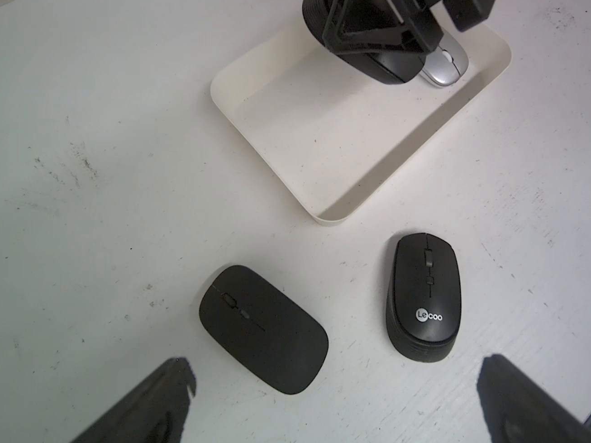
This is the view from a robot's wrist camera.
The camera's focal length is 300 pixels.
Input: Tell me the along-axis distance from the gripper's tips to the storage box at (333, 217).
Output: 192 mm
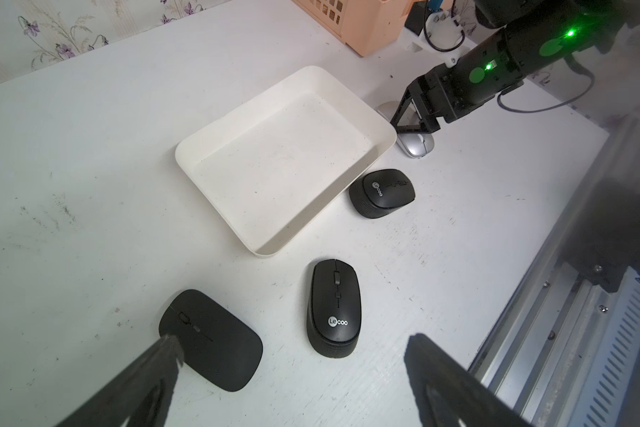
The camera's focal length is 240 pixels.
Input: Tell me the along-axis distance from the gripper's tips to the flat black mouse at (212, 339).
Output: 99 mm
